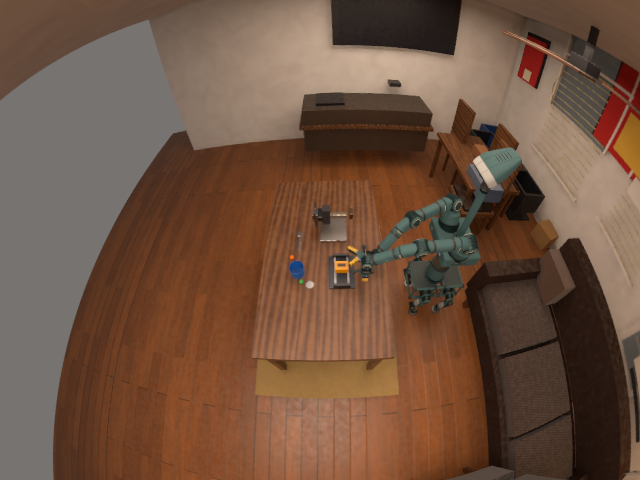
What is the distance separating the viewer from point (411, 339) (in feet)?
7.39

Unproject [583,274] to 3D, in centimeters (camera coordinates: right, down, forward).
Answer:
(227.5, 29.8, 136.8)

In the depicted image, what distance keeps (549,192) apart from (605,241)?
1.23 metres

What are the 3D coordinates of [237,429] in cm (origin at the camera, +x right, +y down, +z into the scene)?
(-74.7, 171.6, 180.5)

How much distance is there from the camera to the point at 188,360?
2.20 meters

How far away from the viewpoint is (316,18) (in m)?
2.66

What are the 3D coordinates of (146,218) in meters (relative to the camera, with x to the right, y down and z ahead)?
(-2.764, -0.342, 3.447)

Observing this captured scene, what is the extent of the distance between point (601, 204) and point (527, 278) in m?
1.51

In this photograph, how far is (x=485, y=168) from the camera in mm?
1142

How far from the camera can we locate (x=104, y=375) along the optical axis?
1997 millimetres

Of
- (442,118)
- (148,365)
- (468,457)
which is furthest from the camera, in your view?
(442,118)

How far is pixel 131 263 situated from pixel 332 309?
9.968 feet

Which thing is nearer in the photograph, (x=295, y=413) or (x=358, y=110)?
(x=295, y=413)

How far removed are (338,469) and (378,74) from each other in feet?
16.14

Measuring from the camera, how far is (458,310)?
2.37 metres

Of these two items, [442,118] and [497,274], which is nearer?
[497,274]

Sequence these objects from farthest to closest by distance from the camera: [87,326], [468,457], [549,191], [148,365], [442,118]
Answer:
[442,118], [549,191], [87,326], [148,365], [468,457]

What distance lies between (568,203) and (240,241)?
14.473 ft

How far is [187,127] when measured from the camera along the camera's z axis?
4.05 metres

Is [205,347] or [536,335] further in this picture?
[205,347]

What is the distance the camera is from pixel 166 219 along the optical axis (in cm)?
339.2

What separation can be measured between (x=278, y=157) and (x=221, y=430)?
151.76 inches

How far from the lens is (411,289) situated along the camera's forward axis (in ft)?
8.42
